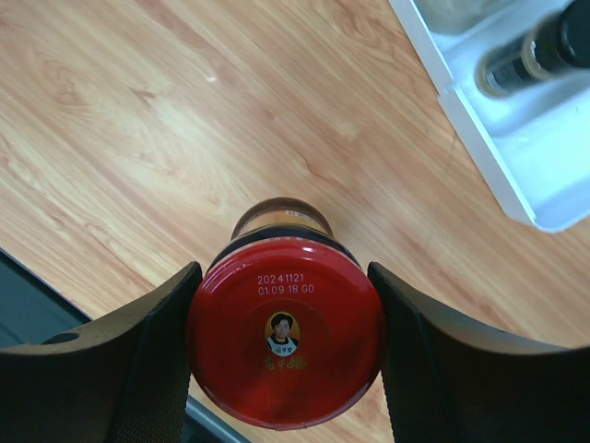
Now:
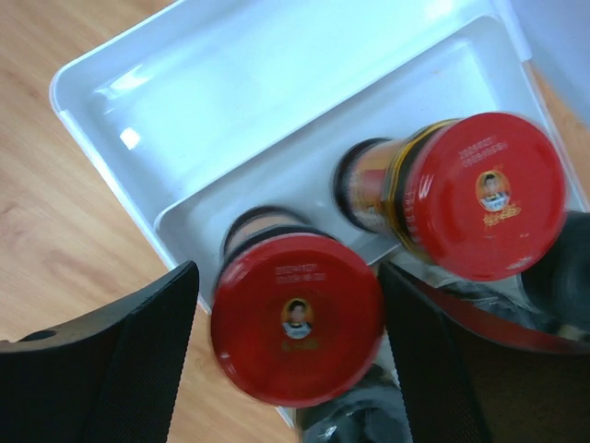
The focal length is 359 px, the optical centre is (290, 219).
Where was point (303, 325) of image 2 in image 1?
moved
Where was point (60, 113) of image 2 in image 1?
out of view
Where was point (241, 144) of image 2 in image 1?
out of view
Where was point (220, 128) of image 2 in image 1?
out of view
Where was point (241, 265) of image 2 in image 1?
moved
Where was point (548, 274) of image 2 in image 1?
out of view
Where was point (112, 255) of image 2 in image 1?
out of view
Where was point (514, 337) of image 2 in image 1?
on the gripper
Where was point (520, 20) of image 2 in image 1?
out of view
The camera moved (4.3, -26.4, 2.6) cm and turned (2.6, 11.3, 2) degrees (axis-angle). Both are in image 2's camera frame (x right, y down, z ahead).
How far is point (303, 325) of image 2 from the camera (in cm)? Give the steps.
Same point in image 1: it moved, so can't triangulate
Depth: about 13.1 cm
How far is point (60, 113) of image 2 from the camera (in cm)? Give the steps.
Same point in image 1: out of view, so can't triangulate
Depth: about 19.6 cm
